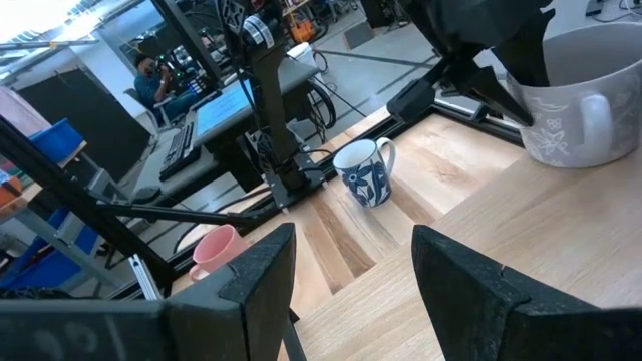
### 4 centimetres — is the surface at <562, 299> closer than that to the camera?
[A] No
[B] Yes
A

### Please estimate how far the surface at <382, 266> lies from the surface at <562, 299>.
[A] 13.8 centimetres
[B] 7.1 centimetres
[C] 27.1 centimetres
C

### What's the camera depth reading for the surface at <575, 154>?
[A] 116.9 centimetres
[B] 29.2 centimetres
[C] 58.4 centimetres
B

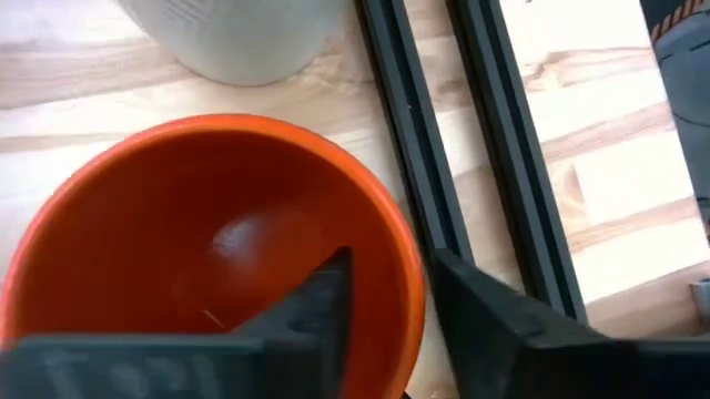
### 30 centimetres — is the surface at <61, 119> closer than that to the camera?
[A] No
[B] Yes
B

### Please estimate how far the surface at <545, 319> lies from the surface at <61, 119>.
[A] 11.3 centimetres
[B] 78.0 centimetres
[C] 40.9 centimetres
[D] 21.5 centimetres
D

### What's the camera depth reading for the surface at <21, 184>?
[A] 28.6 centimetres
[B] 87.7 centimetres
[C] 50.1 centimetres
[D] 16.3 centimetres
D

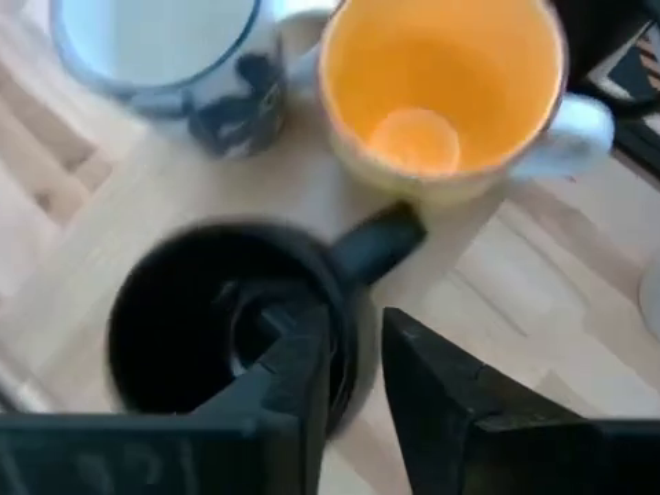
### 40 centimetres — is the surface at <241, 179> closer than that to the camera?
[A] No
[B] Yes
B

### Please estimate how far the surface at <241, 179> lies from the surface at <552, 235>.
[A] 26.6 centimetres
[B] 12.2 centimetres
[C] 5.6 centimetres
A

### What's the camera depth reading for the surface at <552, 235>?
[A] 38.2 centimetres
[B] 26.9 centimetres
A

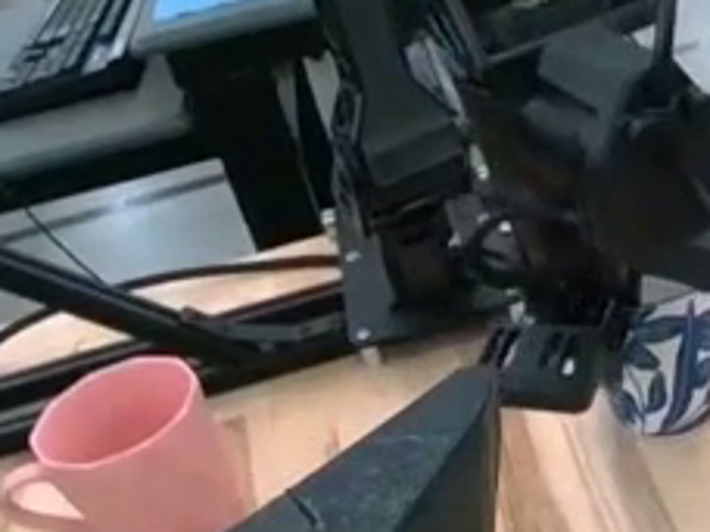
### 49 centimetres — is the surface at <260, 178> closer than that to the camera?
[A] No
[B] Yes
A

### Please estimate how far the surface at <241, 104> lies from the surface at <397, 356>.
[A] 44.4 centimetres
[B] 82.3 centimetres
A

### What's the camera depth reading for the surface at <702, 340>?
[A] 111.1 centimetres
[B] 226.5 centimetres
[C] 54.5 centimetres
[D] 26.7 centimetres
C

